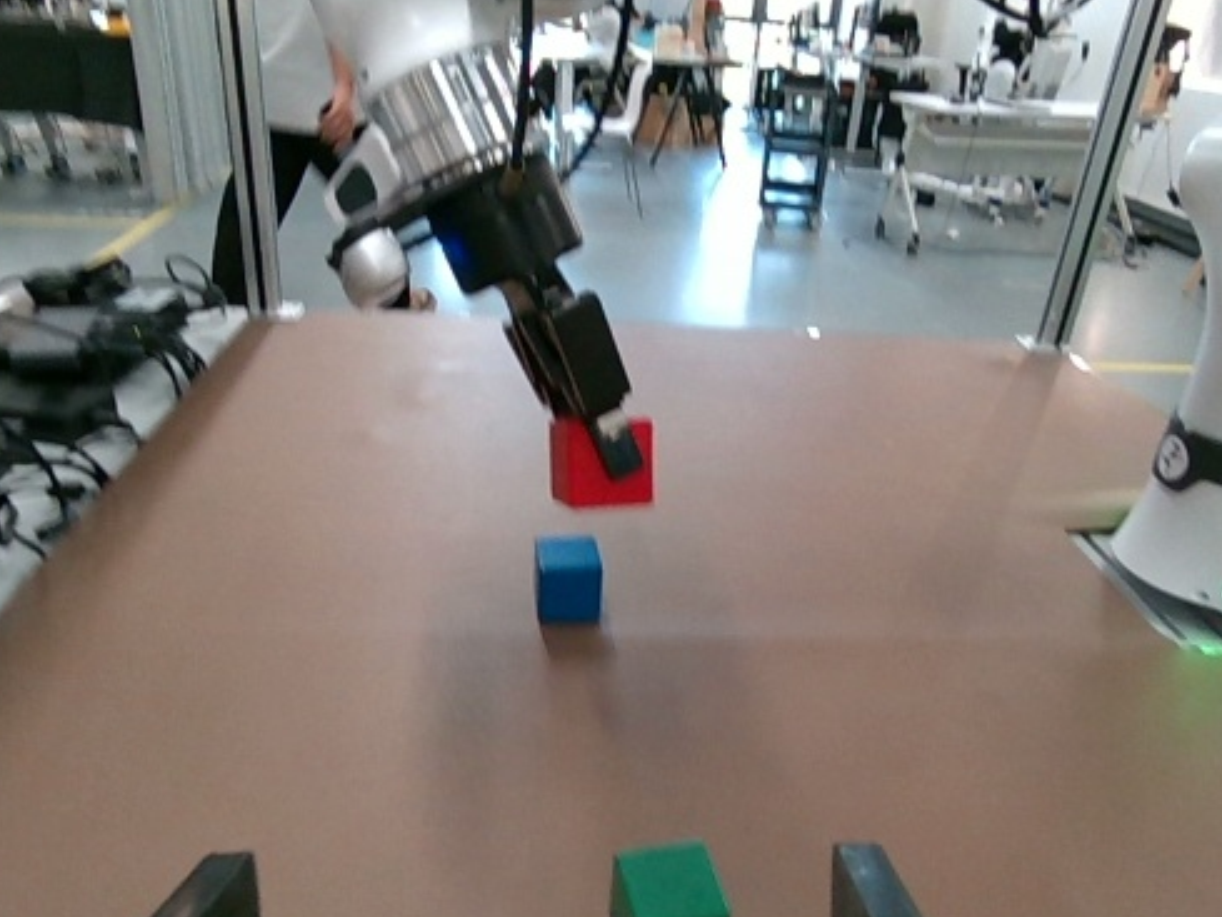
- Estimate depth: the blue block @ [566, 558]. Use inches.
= 30.1
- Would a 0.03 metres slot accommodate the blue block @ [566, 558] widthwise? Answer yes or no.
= No.
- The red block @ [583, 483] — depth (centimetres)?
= 61.8
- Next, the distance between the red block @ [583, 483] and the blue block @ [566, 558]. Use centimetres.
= 15.9
